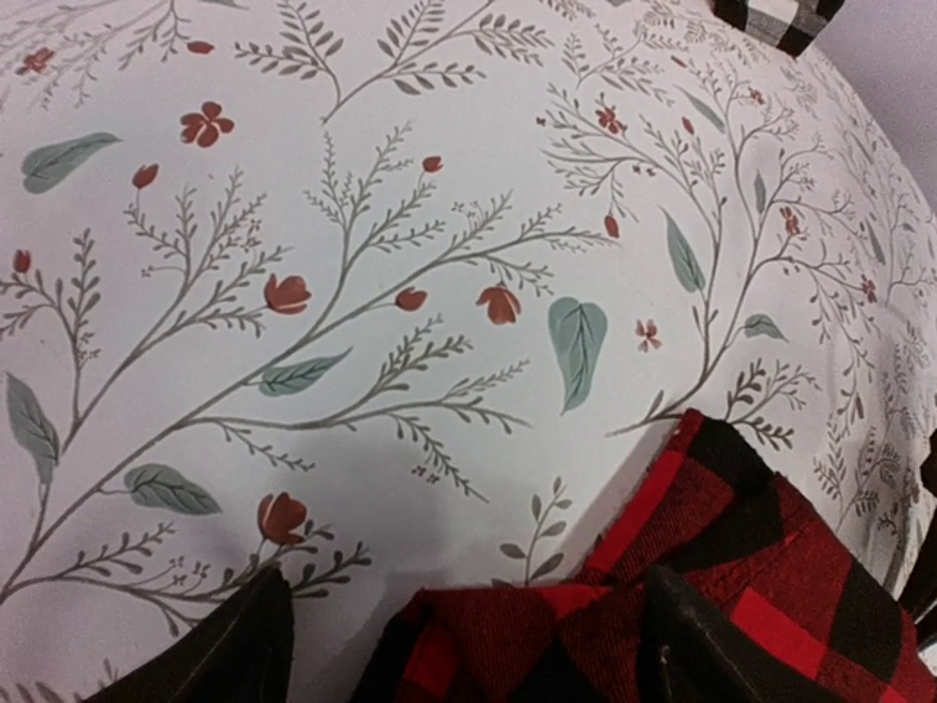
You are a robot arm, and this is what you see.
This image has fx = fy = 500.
Which direction should the gripper move sideways to give the flannel at (785, 25) a wide berth? left
Does the tartan at (710, 516) need to be pushed right or left to be horizontally centred in the photo? left
Answer farther or closer: relative to the camera, which way must the tartan at (710, 516) move to reach the flannel at (785, 25)? farther
